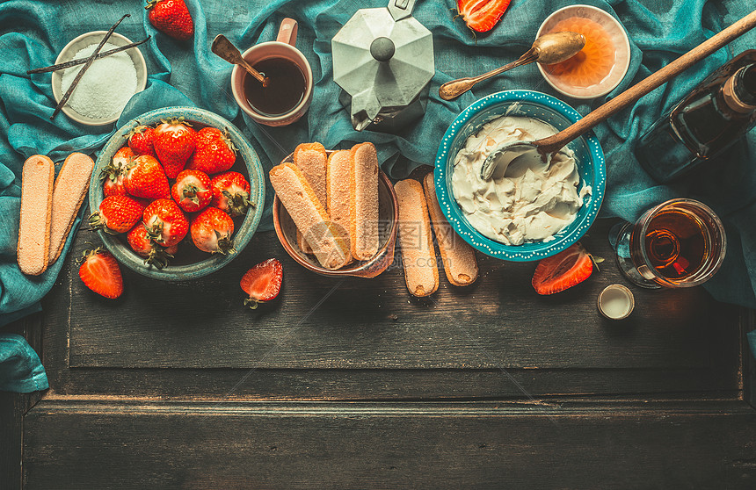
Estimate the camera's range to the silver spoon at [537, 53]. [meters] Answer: approximately 0.54 meters
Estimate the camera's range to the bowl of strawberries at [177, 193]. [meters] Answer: approximately 0.53 meters
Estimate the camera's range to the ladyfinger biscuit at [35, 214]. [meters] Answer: approximately 0.56 meters
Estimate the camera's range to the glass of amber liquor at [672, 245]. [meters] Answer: approximately 0.56 meters
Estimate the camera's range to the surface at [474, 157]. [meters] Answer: approximately 0.54 meters
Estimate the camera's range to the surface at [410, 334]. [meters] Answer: approximately 0.58 meters
